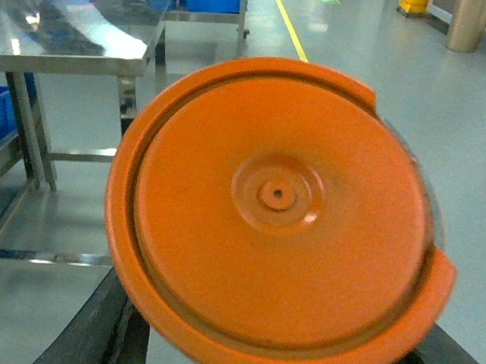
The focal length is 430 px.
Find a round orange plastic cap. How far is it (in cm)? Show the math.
Position in the image: (268, 214)
Opposite edges: (122, 279), (420, 175)
Apparent span = √((420 - 122)² + (279 - 175)²) = 316 px
Real span ≈ 4.8 cm
Distance from the camera = focal length × real span / apparent span = 430 × 4.8 / 316 = 6.5 cm
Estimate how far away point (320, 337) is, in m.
0.063
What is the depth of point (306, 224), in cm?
6.7
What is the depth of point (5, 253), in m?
1.204
